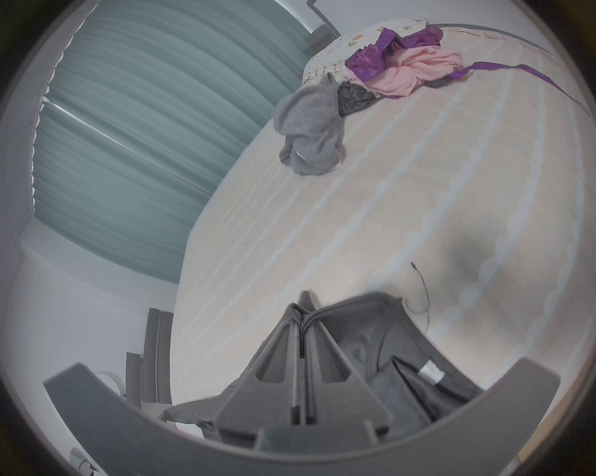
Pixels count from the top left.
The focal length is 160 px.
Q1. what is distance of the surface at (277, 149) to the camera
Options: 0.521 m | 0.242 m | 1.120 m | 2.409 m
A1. 0.521 m

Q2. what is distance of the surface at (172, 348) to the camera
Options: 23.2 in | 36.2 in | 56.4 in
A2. 23.2 in

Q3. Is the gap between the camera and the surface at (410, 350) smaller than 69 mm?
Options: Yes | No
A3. No

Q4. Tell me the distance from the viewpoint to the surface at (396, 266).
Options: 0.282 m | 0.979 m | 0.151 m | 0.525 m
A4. 0.151 m

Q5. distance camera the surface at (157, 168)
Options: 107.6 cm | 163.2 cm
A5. 107.6 cm

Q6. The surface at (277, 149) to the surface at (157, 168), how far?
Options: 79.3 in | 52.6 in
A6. 52.6 in

